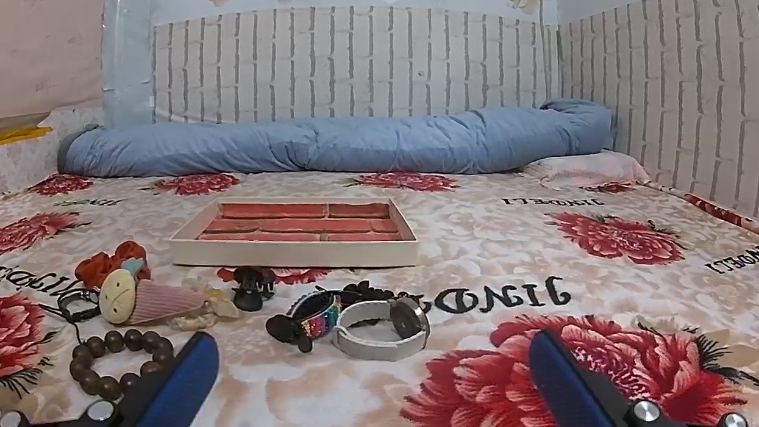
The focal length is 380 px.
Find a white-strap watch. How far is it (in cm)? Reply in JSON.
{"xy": [402, 312], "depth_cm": 31.1}
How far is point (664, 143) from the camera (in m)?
0.860
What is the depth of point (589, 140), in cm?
104.2
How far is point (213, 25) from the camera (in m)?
1.332
